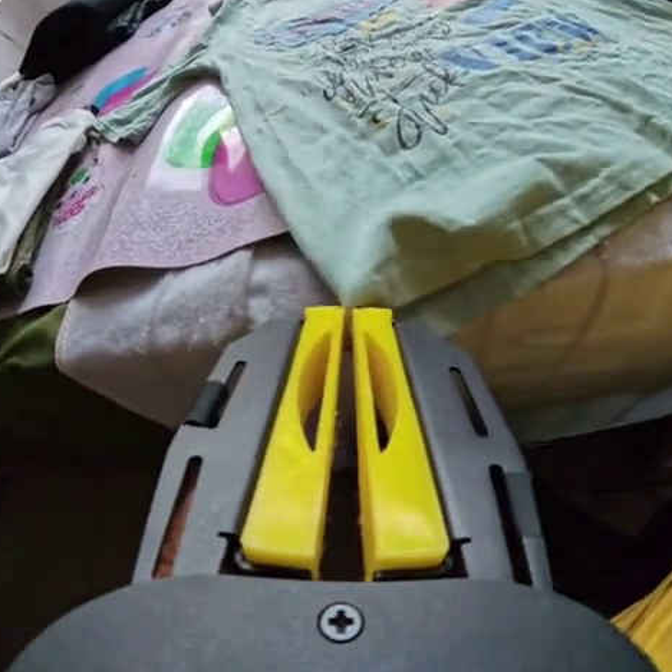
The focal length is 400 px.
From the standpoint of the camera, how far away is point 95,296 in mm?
384

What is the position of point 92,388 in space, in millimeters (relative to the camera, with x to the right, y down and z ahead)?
(-275, 62, 408)

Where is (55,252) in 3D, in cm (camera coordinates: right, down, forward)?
(-39.4, -11.4, 47.8)

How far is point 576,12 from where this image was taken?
14.58 inches

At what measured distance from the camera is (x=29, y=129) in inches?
34.84

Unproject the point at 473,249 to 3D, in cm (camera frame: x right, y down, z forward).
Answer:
(9.5, -5.9, 26.5)

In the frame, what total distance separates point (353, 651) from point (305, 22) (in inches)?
30.07

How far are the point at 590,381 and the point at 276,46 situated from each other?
0.641m

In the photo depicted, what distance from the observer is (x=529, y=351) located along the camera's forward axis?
0.325m

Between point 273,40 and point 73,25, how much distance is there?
3.156 feet

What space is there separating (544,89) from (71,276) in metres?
0.571

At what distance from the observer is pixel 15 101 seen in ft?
3.013

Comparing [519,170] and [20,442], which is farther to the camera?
[20,442]

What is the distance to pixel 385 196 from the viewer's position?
0.315 m

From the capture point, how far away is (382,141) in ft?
1.139

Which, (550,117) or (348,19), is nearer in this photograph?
(550,117)

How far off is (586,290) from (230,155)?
1.237 ft

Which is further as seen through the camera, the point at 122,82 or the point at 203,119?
the point at 122,82

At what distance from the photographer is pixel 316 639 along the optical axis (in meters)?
0.048

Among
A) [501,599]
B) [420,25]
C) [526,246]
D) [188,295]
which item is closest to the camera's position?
[501,599]

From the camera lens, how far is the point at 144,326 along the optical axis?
35.1 cm

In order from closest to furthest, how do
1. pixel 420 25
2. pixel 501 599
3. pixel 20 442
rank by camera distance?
pixel 501 599, pixel 420 25, pixel 20 442

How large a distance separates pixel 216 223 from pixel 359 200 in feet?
0.471
